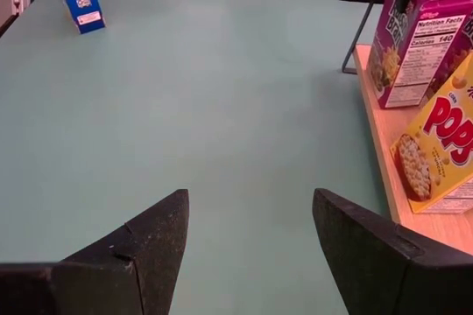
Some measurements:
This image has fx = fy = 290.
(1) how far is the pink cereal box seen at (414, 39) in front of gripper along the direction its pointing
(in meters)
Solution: 0.177
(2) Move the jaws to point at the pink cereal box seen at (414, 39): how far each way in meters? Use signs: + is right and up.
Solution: 0.153, 0.064
